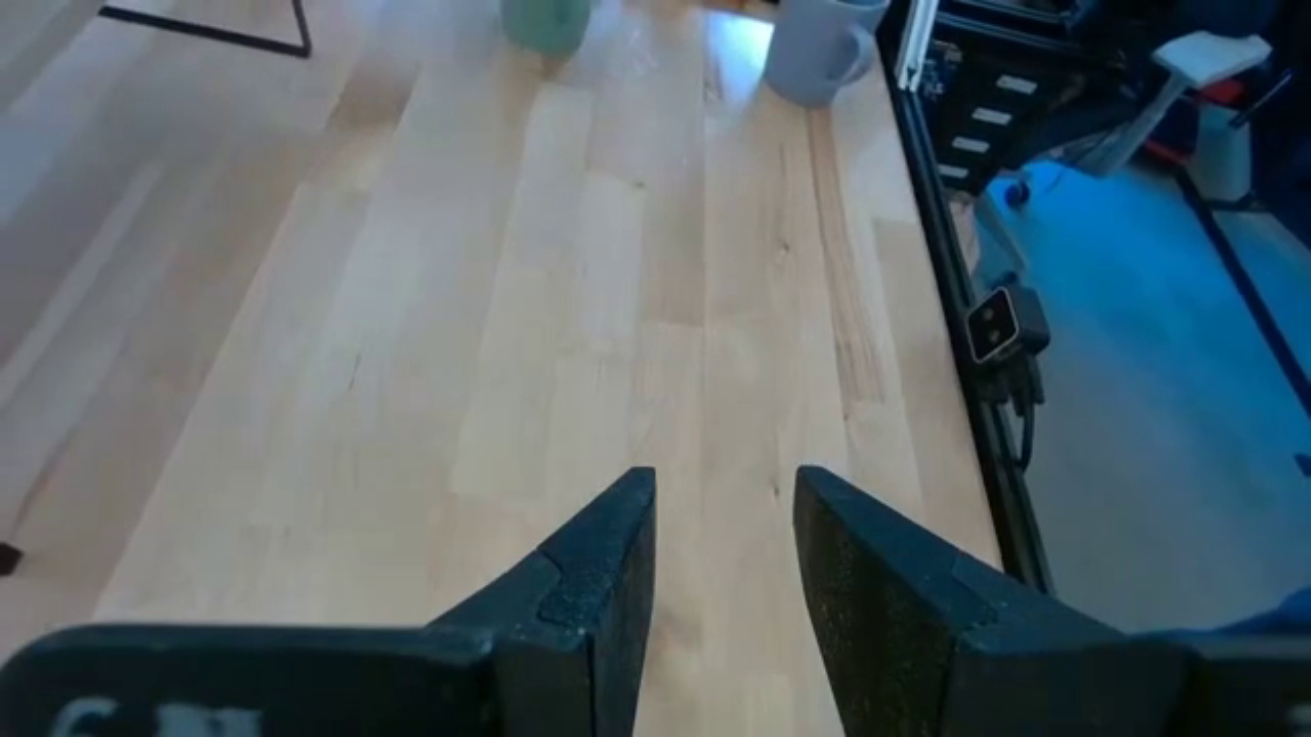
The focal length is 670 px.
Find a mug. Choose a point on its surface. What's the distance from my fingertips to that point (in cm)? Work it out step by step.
Where the fingertips would meet: at (723, 491), depth: about 11.0 cm
Mug: at (822, 44), depth: about 55.8 cm
Ahead = object depth - fingertip depth = 55.8 - 11.0 = 44.8 cm
Right of the fingertips: about 12.6 cm
Down from the fingertips: about -30.0 cm
Straight-line distance = sqrt(ahead^2 + right^2 + down^2) = sqrt(44.8^2 + 12.6^2 + (-30.0)^2) = 55.4 cm
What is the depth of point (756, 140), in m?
0.574
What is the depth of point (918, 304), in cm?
51.1
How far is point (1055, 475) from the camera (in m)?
1.460
